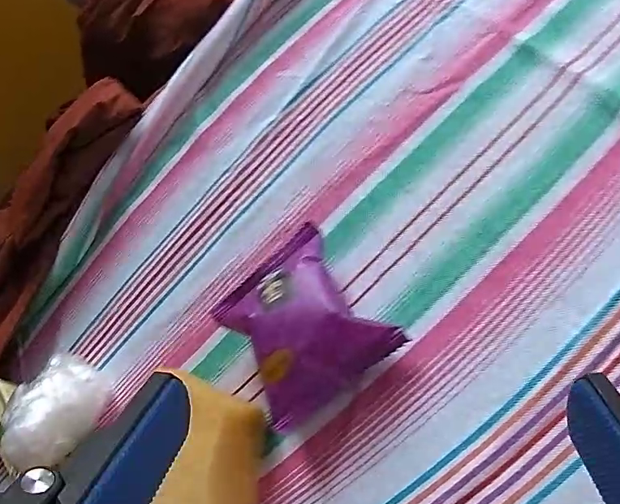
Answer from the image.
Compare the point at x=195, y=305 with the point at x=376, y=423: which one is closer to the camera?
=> The point at x=376, y=423.
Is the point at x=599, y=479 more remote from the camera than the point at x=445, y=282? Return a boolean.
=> False
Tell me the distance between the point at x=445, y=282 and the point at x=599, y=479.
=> 100 mm.
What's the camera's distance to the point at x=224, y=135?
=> 275 mm.
